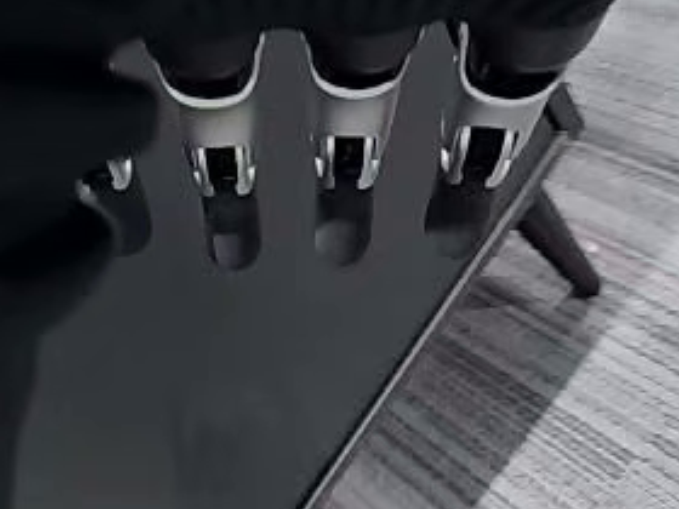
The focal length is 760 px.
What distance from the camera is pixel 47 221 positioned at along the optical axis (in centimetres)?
6.5

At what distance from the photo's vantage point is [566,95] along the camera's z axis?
20.05 inches

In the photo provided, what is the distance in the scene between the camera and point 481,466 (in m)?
0.730

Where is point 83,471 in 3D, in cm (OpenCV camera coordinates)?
(-13.1, 10.9, 37.0)

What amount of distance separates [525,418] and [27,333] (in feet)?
2.329

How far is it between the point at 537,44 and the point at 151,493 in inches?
14.46

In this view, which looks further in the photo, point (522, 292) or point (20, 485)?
point (522, 292)

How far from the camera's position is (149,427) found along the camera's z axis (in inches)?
15.25

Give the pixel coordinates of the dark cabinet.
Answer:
[197, 420]

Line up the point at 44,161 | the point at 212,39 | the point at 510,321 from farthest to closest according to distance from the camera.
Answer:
1. the point at 510,321
2. the point at 212,39
3. the point at 44,161

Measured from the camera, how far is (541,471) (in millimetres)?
697

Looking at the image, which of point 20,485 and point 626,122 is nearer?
point 20,485

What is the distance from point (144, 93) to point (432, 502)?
2.374ft

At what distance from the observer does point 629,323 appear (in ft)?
2.353

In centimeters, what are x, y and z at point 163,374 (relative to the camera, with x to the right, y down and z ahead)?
(-9.0, 6.0, 38.0)

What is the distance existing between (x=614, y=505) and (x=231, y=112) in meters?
0.616

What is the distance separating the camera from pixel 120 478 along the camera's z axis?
389mm

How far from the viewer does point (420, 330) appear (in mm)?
520
